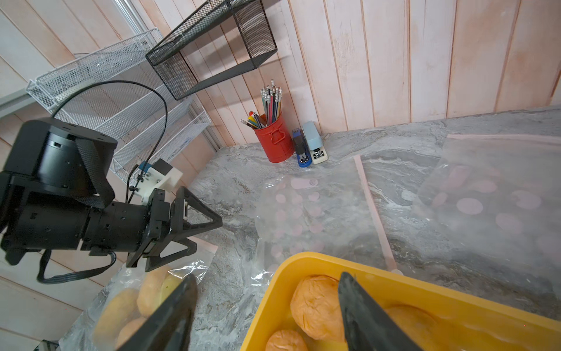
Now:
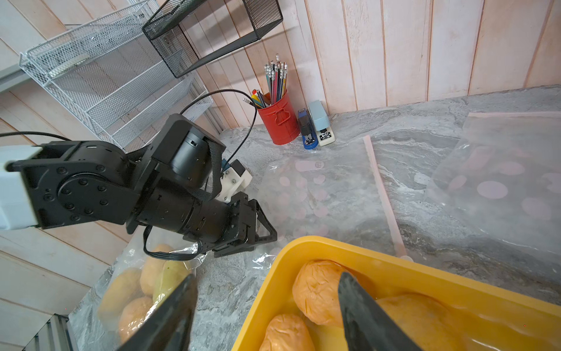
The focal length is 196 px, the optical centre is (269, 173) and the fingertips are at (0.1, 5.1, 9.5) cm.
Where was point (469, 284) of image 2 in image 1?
[455, 295]
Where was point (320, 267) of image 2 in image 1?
[316, 282]
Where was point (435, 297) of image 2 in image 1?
[424, 308]
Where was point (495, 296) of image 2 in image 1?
[478, 306]
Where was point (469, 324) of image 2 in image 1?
[454, 334]
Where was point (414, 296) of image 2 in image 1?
[404, 308]
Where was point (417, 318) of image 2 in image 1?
[406, 328]
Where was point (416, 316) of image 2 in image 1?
[405, 326]
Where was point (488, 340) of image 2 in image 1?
[472, 348]
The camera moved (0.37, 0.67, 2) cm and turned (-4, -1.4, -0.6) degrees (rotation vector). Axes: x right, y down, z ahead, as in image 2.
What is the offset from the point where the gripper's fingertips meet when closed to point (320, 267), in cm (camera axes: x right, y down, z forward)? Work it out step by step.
Match in image 1: (316, 282)
Lens distortion: small
Corrected for the turn = (316, 282) rotated by (4, 1.4, 0.6) degrees = (318, 266)
Shift in x = 318 - 320 = -2 px, too small to triangulate
Depth: about 24.8 cm
Right of the camera: about 6.5 cm
Down from the camera: about 11.1 cm
Offset = (right, down, depth) - fingertips = (6.5, 11.1, 24.8) - (0.1, 5.1, 9.5) = (6.4, 6.0, 15.3) cm
Is that point where the fingertips would close? no
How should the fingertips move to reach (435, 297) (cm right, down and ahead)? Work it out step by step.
Match in image 1: (424, 308)
Lens distortion: small, but non-square pixels can throw off triangulation
Depth: about 19.7 cm
Right of the camera: about 16.8 cm
Down from the camera: about 11.6 cm
Offset = (right, down, depth) - fingertips = (16.8, 11.6, 19.7) - (0.1, 5.1, 9.5) = (16.7, 6.5, 10.2) cm
Is that point where the fingertips would close? no
